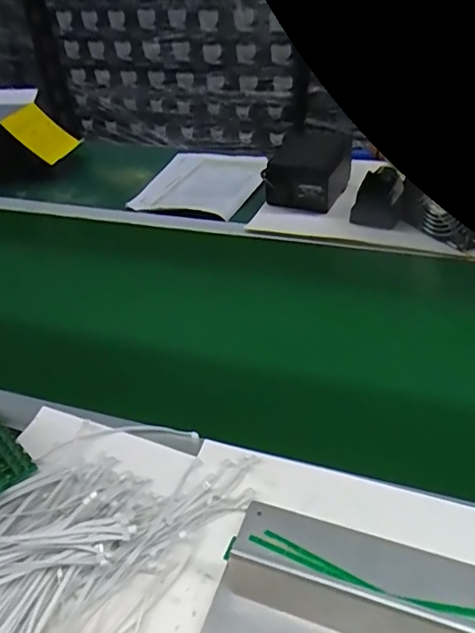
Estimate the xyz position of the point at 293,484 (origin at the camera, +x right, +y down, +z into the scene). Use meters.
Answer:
(0.049, 0.145, 0.439)

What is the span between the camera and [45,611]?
35.9cm

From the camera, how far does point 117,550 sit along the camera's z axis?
0.390m

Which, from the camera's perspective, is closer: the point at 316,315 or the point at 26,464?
the point at 26,464

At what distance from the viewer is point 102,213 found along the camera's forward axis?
0.886 meters

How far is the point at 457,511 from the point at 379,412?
0.480 metres

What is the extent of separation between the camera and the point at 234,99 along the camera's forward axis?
205.0cm

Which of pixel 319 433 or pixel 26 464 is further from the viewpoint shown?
pixel 319 433

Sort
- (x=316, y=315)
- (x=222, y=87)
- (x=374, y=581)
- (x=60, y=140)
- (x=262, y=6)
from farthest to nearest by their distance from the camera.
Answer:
1. (x=222, y=87)
2. (x=262, y=6)
3. (x=60, y=140)
4. (x=316, y=315)
5. (x=374, y=581)

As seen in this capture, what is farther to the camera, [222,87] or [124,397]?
[222,87]

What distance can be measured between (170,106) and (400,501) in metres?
2.111

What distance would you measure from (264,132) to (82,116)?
2.776ft

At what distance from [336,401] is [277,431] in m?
0.126

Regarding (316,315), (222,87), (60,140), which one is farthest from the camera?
(222,87)

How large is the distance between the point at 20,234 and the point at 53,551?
0.766m

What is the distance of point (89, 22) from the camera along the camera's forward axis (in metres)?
2.037

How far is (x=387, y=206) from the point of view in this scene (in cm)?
81.8

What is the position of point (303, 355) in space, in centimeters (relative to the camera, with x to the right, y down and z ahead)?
(11.9, 7.0, 91.1)

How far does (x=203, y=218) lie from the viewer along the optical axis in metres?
0.855

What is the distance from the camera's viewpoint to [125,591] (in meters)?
0.374

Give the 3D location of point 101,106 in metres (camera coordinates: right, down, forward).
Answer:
(-0.595, -0.922, 2.223)

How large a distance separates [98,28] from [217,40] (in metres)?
0.537

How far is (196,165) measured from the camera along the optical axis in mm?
1042
